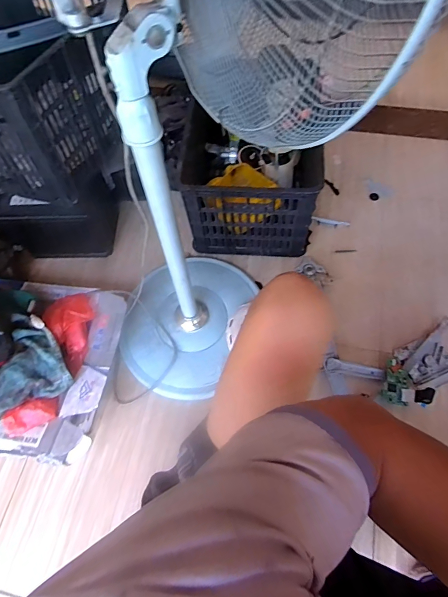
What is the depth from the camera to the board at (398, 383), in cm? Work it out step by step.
Opposite edges: (397, 357), (388, 403)
Actual size parallel to the image plane ≈ 11.3 cm
Apparent size = √((397 − 388)² + (403 − 357)²) = 47 px
Focal length ≈ 370 px
Distance from the camera = focal length × actual size ÷ apparent size = 370 × 11.3 ÷ 47 = 89.0 cm
